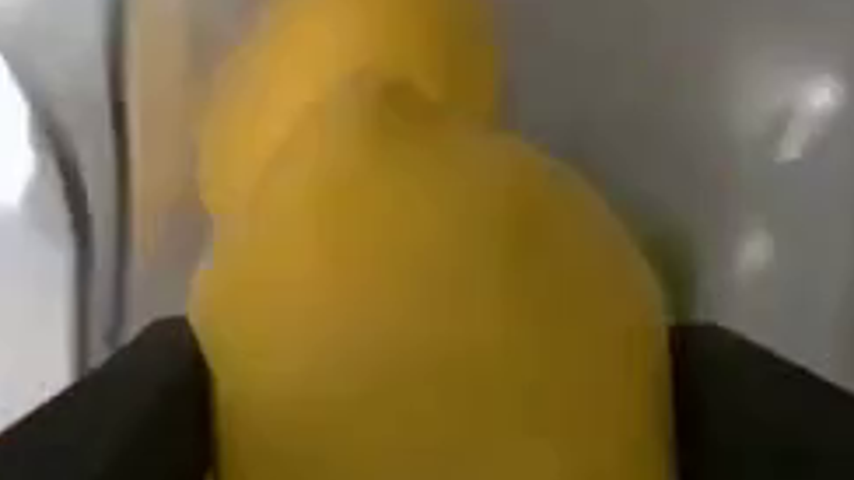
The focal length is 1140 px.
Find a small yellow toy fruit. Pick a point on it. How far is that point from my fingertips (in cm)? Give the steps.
Where the fingertips would meet: at (442, 380), depth: about 11.0 cm
Small yellow toy fruit: at (439, 432), depth: about 9.1 cm
Forward = object depth - fingertip depth = 9.1 - 11.0 = -1.9 cm
Right of the fingertips: about -0.2 cm
Down from the fingertips: about 0.1 cm
Distance = sqrt(forward^2 + right^2 + down^2) = sqrt((-1.9)^2 + (-0.2)^2 + 0.1^2) = 1.9 cm
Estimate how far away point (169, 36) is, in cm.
23.3
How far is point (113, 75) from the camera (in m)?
0.23
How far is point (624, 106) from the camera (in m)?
0.24
